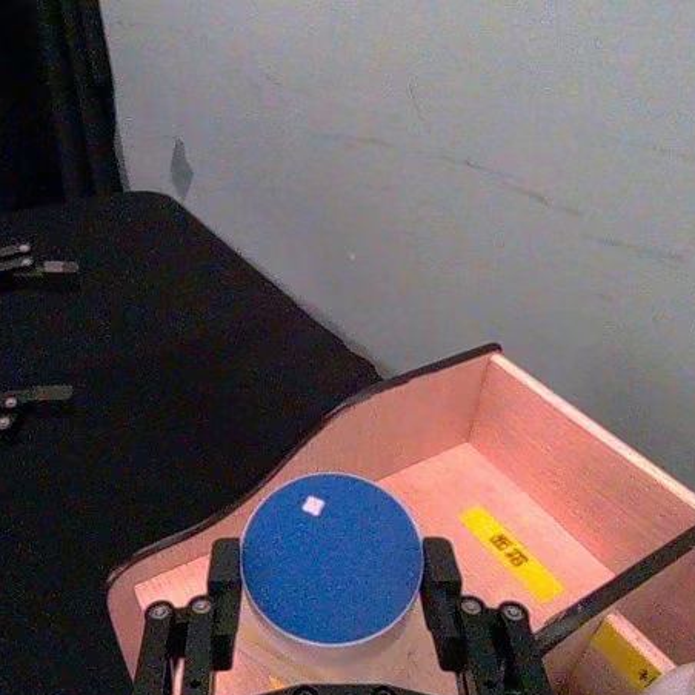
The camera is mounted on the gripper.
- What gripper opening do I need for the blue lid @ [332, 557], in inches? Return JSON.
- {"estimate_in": 1.8}
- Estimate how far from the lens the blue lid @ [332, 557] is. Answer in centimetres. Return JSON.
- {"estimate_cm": 15.2}
